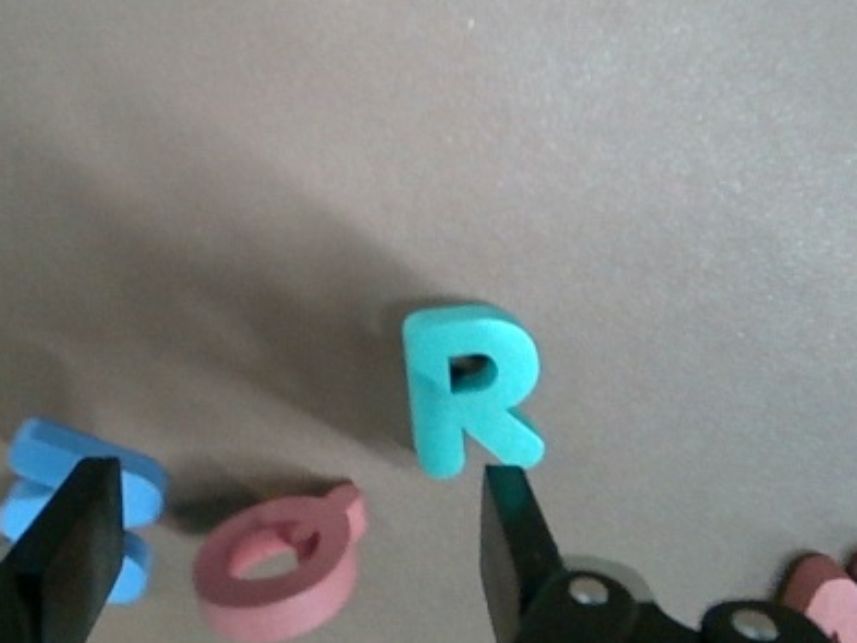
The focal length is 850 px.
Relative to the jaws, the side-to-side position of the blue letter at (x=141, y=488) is 1.3 inches to the left.
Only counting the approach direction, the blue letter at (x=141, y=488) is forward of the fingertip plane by 0.2 inches.
